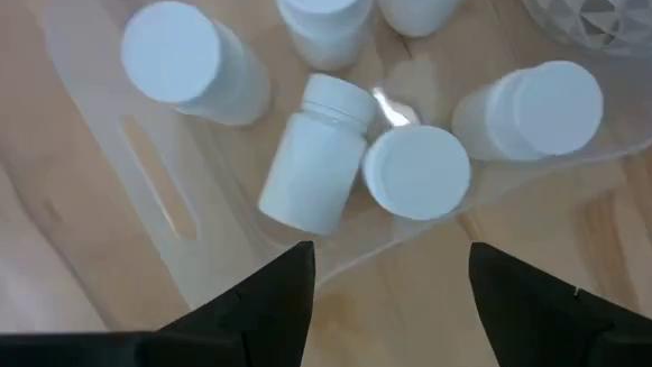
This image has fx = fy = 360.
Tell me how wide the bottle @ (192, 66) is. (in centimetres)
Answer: To grasp the bottle @ (192, 66), the gripper must open about 3.5 centimetres.
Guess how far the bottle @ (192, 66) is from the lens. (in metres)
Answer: The distance from the camera to the bottle @ (192, 66) is 0.131 metres.
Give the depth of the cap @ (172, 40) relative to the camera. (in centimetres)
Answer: The distance between the lens and the cap @ (172, 40) is 13.0 centimetres.
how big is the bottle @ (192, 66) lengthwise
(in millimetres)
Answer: The longest measurement of the bottle @ (192, 66) is around 73 millimetres.
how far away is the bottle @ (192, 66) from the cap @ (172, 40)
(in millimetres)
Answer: The direct distance between the cap @ (172, 40) and the bottle @ (192, 66) works out to 11 millimetres.
